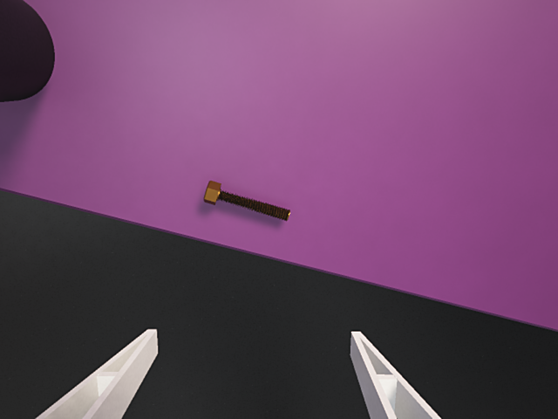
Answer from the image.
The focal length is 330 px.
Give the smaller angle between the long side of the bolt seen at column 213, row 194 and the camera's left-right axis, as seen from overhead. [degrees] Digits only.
18
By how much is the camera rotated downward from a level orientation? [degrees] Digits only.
74
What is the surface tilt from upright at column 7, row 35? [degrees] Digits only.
4
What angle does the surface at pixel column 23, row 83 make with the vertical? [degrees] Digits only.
5
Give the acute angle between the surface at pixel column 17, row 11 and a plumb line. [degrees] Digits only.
5
